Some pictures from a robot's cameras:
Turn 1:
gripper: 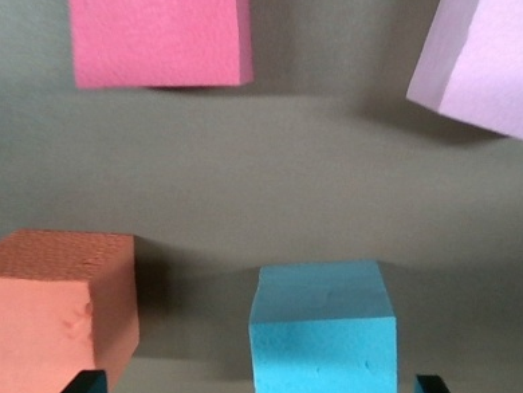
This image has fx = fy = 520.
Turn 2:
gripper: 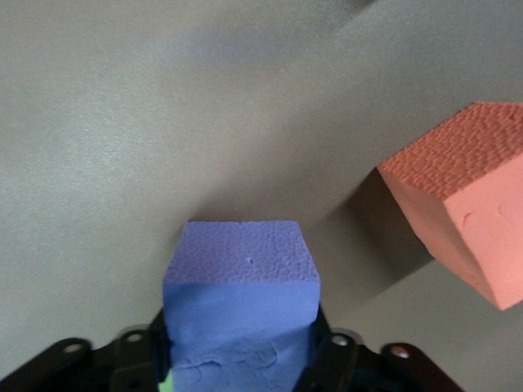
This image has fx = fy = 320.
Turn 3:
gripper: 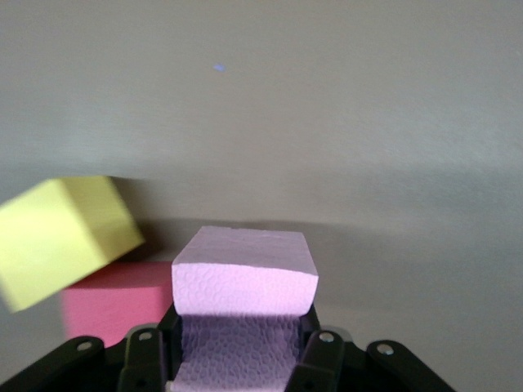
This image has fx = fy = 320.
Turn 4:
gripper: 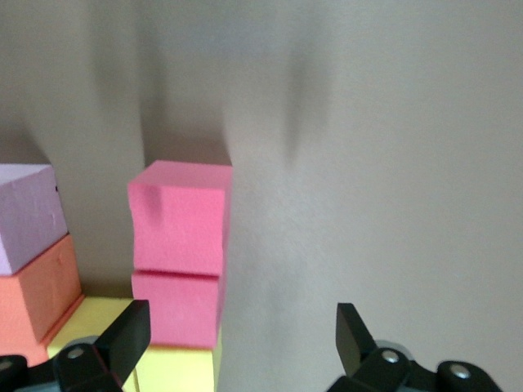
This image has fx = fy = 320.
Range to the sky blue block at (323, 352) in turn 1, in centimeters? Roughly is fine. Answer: around 21 cm
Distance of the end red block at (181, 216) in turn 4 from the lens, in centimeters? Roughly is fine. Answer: around 19 cm
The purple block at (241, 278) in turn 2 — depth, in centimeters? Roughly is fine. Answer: around 12 cm
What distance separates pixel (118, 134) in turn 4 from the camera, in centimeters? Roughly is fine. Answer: around 23 cm
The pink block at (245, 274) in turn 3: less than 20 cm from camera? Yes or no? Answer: yes
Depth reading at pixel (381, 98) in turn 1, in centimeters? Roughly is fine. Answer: around 24 cm
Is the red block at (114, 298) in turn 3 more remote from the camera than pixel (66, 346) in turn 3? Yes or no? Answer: yes
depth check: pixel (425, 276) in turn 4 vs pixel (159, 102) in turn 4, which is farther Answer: pixel (425, 276) in turn 4
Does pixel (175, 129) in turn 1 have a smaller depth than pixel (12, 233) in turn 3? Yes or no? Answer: no
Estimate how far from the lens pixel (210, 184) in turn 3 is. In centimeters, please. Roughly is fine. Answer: around 24 cm
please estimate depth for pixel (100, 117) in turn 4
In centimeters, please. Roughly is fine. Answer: around 23 cm
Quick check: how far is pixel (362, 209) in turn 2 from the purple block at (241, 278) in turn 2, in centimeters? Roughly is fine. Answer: around 9 cm
